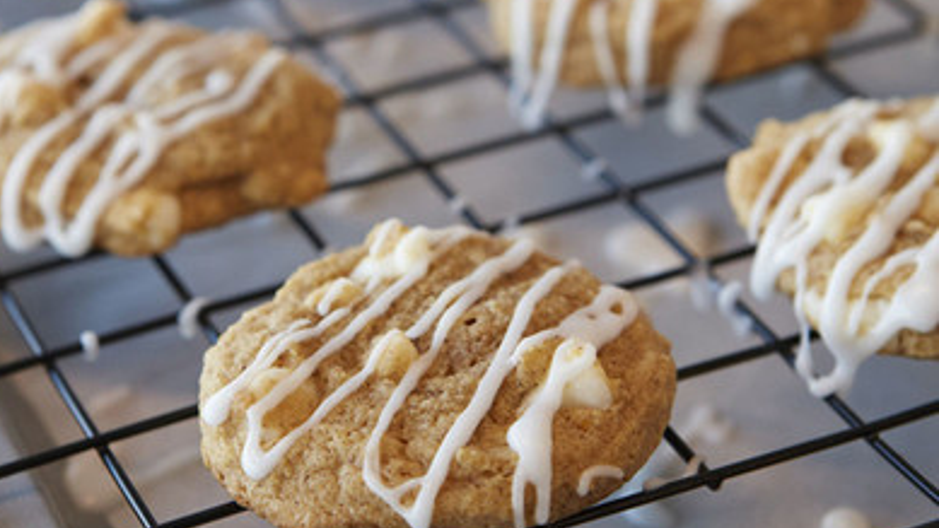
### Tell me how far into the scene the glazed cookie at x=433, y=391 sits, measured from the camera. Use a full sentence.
The z-distance from the camera to the glazed cookie at x=433, y=391 is 39.6cm.

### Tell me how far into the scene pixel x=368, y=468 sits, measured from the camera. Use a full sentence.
The z-distance from the camera to pixel x=368, y=468 is 38.4cm.

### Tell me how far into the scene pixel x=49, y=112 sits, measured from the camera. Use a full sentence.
The z-distance from the camera to pixel x=49, y=112 is 46.3cm.

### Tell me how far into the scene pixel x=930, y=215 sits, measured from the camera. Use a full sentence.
The z-distance from the camera to pixel x=930, y=215 is 42.1cm.

